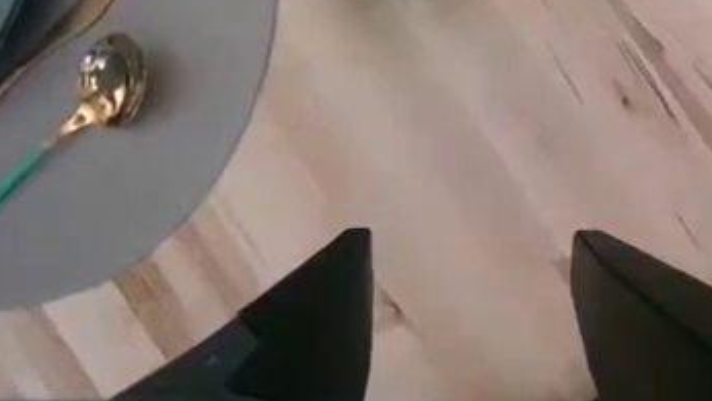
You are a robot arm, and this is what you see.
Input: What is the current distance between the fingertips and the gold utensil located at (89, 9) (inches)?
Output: 13.3in
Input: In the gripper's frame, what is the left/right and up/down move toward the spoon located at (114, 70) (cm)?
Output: Left by 16.7cm; down by 2.7cm
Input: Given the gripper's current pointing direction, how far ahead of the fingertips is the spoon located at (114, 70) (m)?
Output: 0.236m
